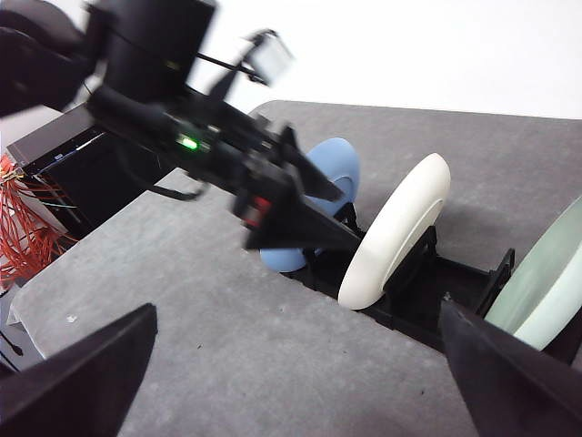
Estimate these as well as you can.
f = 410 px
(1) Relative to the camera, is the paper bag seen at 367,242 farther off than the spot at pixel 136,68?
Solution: I don't see any paper bag in this image.
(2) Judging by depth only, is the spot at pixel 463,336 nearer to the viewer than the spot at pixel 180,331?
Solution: Yes
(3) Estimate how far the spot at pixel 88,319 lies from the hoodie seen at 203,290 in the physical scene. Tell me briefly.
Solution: I can't tell, because I don't see any hoodie.
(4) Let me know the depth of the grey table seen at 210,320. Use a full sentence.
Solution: The estimated depth of the grey table seen at 210,320 from the camera is 0.596 m.
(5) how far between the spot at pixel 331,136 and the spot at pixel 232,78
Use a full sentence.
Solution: Taking depth into account, the spot at pixel 331,136 and the spot at pixel 232,78 are 0.586 m apart.
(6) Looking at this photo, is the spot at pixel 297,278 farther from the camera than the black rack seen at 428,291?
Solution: Yes
